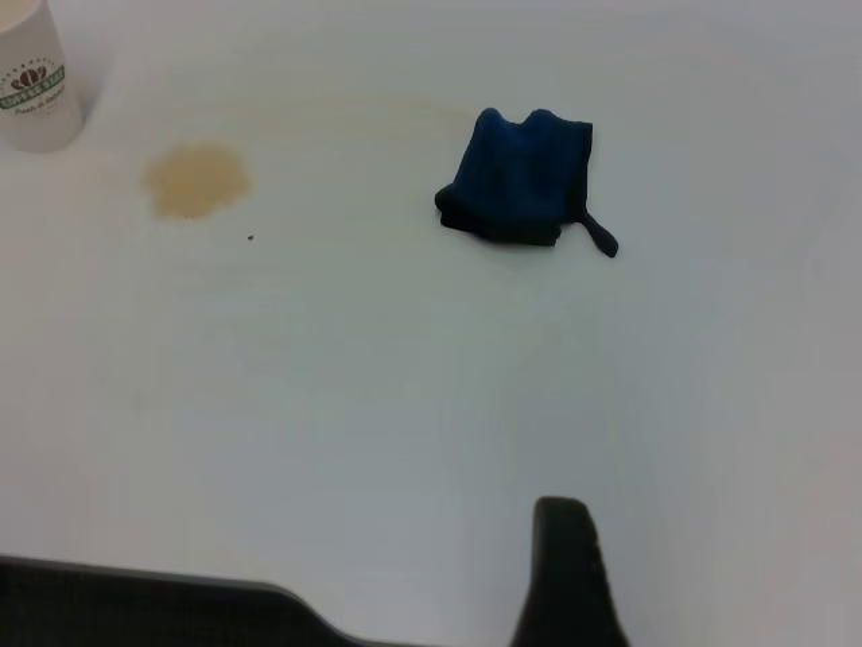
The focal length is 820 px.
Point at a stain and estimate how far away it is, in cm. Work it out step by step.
Position in the image: (198, 178)
Opposite edges: (152, 197), (242, 160)
Size in pixels = √((242 − 152)² + (197 − 160)²) = 97 px
Real size ≈ 7.3 cm
Distance from the camera = focal length × real size ÷ size in pixels = 820 × 7.3 ÷ 97 = 61.7 cm
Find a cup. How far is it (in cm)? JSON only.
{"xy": [41, 108], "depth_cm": 60.8}
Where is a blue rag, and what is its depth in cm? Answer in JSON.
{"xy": [519, 188], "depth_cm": 60.3}
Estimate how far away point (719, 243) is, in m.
0.589
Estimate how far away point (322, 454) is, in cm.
50.7
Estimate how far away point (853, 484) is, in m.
0.493
